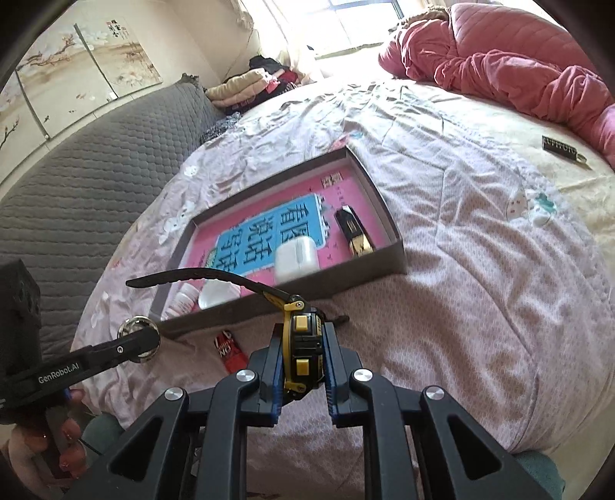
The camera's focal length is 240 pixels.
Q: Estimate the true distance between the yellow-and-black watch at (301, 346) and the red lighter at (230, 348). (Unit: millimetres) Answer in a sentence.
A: In the real scene, the yellow-and-black watch at (301, 346) and the red lighter at (230, 348) are separated by 153 millimeters, point to point.
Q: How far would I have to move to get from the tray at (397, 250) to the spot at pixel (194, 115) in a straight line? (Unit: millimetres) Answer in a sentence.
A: distance from the tray at (397, 250) to the spot at pixel (194, 115) is roughly 1694 millimeters
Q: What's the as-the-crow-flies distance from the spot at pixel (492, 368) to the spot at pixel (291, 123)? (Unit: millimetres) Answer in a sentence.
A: Taking depth into account, the spot at pixel (492, 368) and the spot at pixel (291, 123) are 747 millimeters apart.
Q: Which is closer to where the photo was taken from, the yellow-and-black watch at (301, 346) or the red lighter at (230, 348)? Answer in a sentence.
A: Of the red lighter at (230, 348) and the yellow-and-black watch at (301, 346), the one nearer the lens is the yellow-and-black watch.
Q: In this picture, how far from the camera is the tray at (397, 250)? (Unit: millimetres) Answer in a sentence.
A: The camera is separated from the tray at (397, 250) by 172 millimeters.
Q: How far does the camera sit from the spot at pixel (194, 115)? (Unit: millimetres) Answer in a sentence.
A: The range from the camera to the spot at pixel (194, 115) is 1230 millimeters.
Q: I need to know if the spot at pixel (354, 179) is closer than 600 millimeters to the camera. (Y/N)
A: Y
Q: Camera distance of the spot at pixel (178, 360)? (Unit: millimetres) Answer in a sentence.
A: The spot at pixel (178, 360) appears at a camera distance of 232 millimeters.
